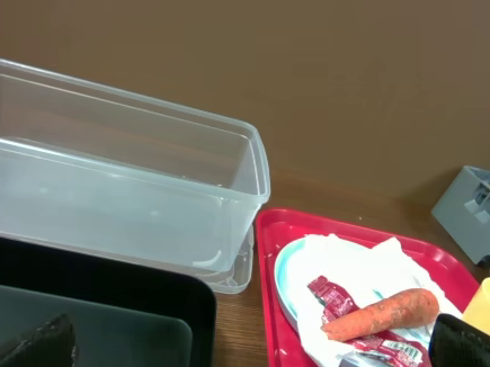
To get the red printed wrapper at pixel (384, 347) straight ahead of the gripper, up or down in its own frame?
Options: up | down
down
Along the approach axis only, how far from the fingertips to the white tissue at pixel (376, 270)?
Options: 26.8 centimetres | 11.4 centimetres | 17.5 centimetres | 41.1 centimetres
26.8 centimetres
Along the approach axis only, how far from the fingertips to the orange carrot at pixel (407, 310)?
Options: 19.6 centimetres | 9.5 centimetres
19.6 centimetres
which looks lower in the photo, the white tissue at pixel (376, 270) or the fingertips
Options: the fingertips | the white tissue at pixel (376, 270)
the fingertips
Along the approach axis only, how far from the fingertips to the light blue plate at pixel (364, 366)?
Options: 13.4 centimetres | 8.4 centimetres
13.4 centimetres
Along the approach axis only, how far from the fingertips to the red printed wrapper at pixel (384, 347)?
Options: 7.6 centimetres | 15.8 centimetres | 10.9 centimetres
15.8 centimetres
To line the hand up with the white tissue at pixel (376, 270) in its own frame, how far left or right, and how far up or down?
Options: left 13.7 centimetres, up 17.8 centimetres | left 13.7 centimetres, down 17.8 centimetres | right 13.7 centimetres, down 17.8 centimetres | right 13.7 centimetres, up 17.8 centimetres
right 13.7 centimetres, down 17.8 centimetres
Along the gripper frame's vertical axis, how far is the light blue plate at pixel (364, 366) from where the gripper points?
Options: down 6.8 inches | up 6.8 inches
down 6.8 inches
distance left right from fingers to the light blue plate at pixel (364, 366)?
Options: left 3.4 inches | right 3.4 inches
right 3.4 inches
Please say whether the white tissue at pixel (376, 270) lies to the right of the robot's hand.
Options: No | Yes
Yes
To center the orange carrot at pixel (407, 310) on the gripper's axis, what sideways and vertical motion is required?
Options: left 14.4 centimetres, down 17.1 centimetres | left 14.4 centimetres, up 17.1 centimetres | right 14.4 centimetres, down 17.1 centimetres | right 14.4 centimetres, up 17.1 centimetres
right 14.4 centimetres, down 17.1 centimetres
